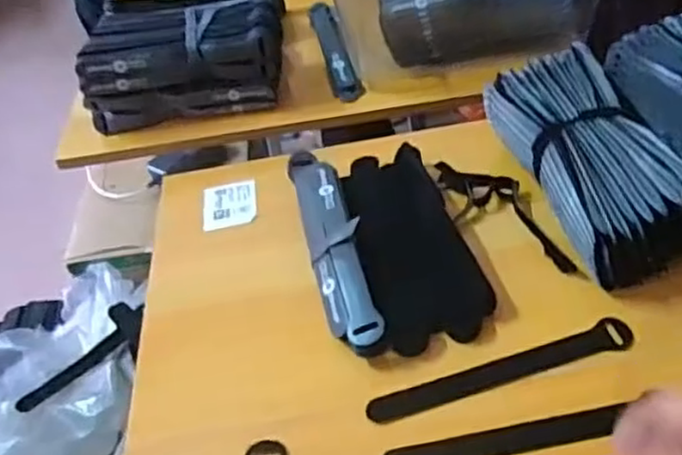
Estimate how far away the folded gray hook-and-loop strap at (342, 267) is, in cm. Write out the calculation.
Endpoints: (312, 154), (364, 356)
True size ≈ 17.4 cm
Size in the image = √((364 - 312)² + (356 - 154)²) = 209 px
Focal length ≈ 690 px
Depth = focal length × true size / size in the image = 690 × 17.4 / 209 = 57.4 cm
